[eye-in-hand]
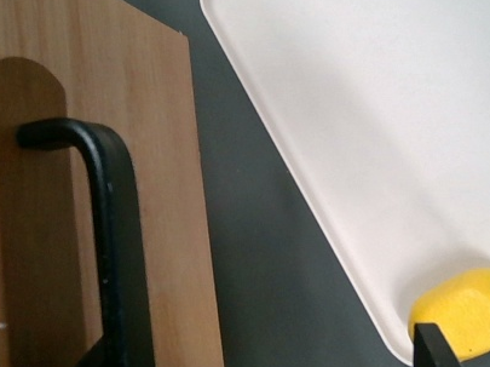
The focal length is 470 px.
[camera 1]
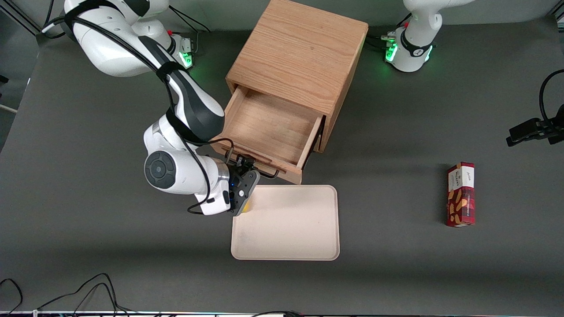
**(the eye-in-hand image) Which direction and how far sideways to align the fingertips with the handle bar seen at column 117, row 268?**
left 38 millimeters

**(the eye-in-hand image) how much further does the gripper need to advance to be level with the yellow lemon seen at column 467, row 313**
around 146 millimeters

